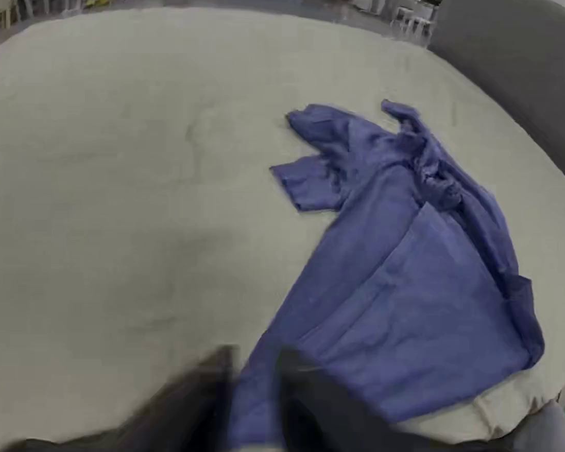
closest to cam between the surface at column 60, row 7 and the surface at column 69, row 331?
A) the surface at column 60, row 7
B) the surface at column 69, row 331

B

closest to cam between the surface at column 344, row 246 and the surface at column 289, row 1?
A) the surface at column 344, row 246
B) the surface at column 289, row 1

A

closest to cam between the surface at column 425, row 99 and the surface at column 161, row 242?
A) the surface at column 161, row 242
B) the surface at column 425, row 99

A

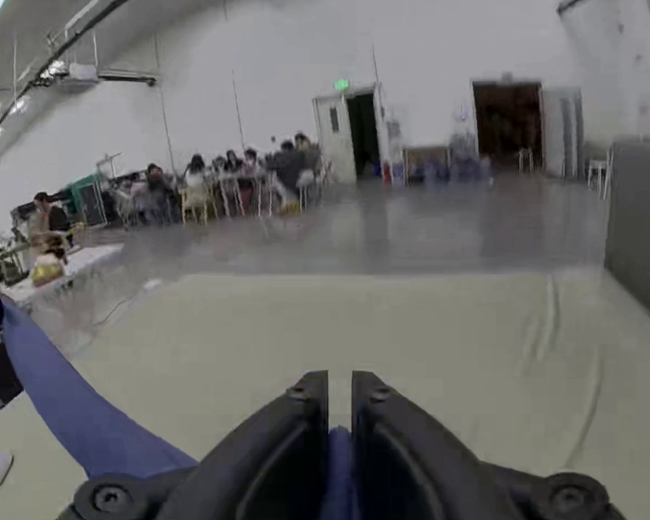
closest to cam between the surface at column 548, row 129 and the surface at column 582, row 251?
A) the surface at column 548, row 129
B) the surface at column 582, row 251

B

closest to cam between the surface at column 543, row 58 and the surface at column 391, row 261?
A) the surface at column 543, row 58
B) the surface at column 391, row 261

B

